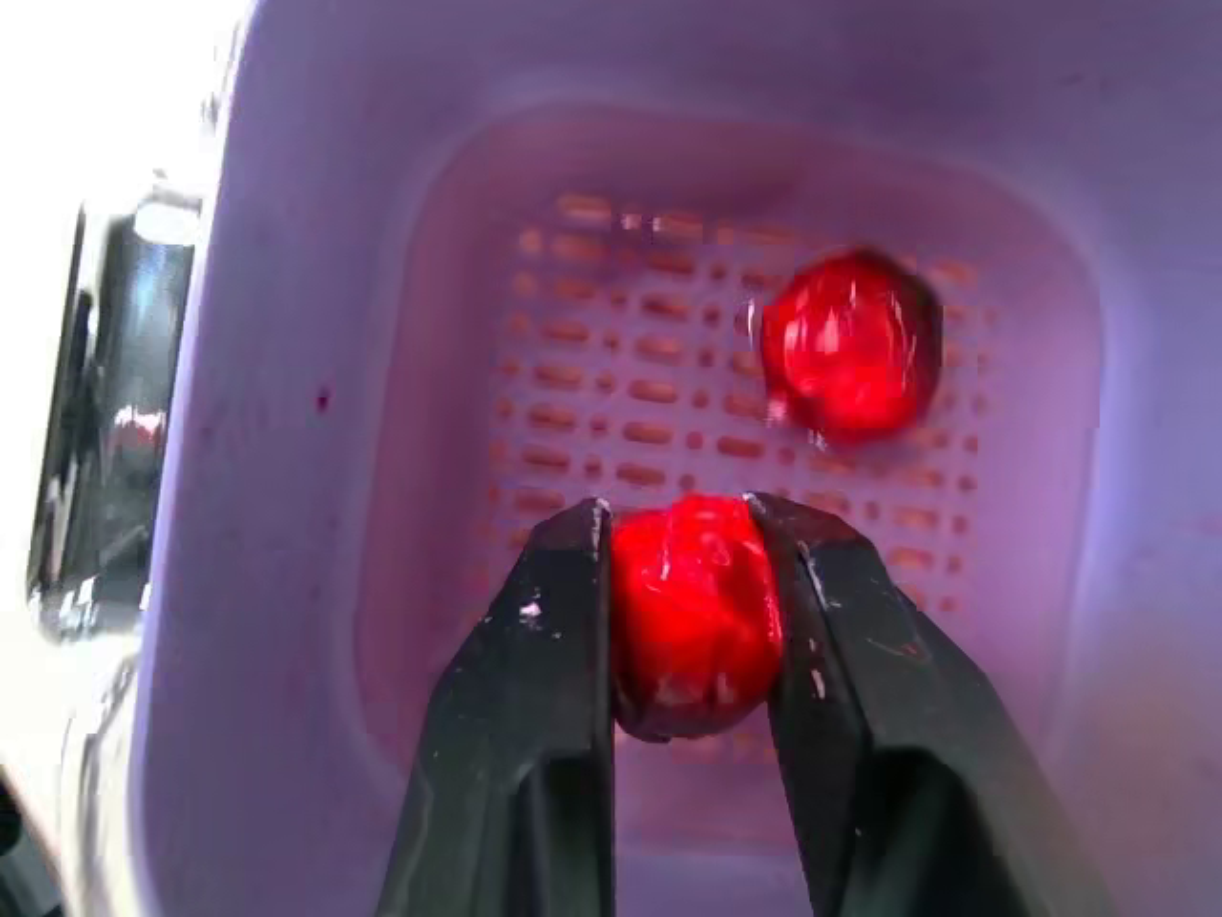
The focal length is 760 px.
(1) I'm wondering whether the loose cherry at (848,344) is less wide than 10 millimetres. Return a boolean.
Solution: false
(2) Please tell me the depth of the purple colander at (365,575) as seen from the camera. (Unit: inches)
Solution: About 5.4 inches from the camera.
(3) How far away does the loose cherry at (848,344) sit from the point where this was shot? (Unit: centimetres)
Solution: Around 13.7 centimetres.
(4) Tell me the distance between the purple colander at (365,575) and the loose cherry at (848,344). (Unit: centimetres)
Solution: ~9.7 centimetres
